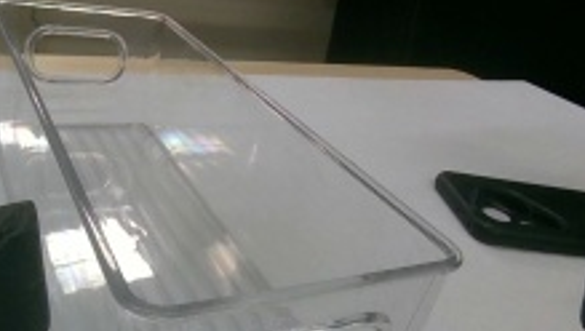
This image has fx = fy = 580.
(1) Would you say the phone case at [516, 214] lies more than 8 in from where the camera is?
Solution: yes
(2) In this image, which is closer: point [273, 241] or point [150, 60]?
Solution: point [273, 241]
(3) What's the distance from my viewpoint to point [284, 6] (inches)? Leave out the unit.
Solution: 77.6
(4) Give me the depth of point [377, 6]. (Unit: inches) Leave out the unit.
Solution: 63.0
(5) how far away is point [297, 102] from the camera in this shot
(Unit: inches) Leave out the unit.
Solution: 19.5
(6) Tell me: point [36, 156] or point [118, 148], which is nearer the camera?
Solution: point [36, 156]
